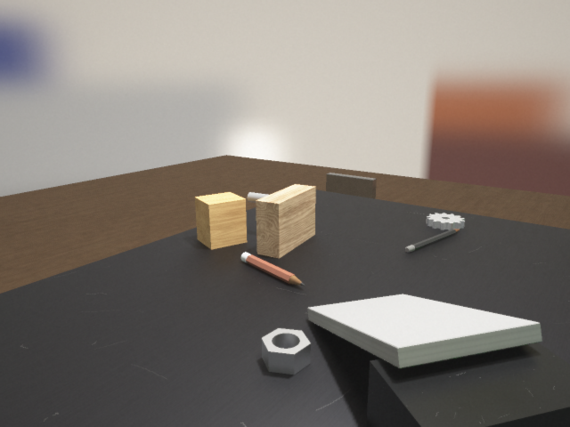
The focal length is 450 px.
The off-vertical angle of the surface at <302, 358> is 0°.
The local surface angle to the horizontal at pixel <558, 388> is 0°.
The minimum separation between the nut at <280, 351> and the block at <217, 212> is 23.4 centimeters.
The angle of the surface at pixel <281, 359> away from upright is 0°.
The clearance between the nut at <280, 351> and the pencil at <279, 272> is 10.4 centimeters.
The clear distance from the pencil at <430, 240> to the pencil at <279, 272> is 15.9 centimeters.
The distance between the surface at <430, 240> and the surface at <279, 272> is 21.8 centimeters.
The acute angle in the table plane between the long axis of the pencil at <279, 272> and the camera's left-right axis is 50°.
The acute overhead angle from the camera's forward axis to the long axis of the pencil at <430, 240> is 50°.
